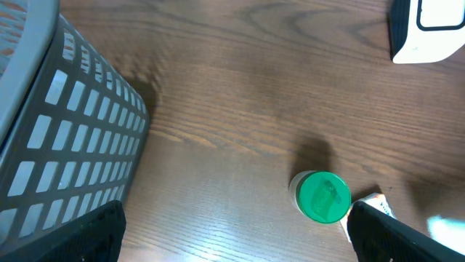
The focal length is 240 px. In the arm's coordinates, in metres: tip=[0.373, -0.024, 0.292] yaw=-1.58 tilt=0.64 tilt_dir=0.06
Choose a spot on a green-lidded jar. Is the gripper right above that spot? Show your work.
Green-lidded jar: at (318, 189)
Where the gripper would land: (241, 185)
Error right in the picture ≈ 0.099 m
Error up in the picture ≈ 0.000 m
Picture right, in the arm's axes = (cos(yaw), sin(yaw)) = (cos(-1.58), sin(-1.58)) = (-0.009, -1.000)
Picture up, in the arm's axes = (-sin(yaw), cos(yaw)) = (1.000, -0.009)
Move = error right × picture right + error up × picture up = 0.099 × (-0.009, -1.000) + 0.000 × (1.000, -0.009) = (-0.001, -0.099) m
Target = tip + move = (0.373, -0.024) + (-0.001, -0.099) = (0.372, -0.123) m
Length of the move = √((-0.001)² + (-0.099)²) = 0.099 m
Lined up (within 0.02 m)? 0.099 ≥ 0.02, so no
